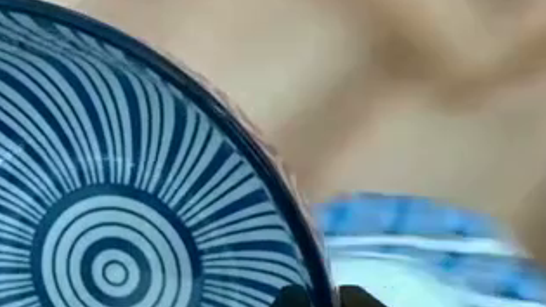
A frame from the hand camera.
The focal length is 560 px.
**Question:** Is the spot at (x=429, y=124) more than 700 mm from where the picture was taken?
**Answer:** nope

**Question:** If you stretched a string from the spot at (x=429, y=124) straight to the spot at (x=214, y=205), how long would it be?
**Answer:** around 204 mm

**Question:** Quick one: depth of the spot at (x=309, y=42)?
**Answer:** around 295 mm

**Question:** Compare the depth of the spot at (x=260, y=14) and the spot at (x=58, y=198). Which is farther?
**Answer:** the spot at (x=260, y=14)

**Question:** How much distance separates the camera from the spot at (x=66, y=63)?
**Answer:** around 117 mm

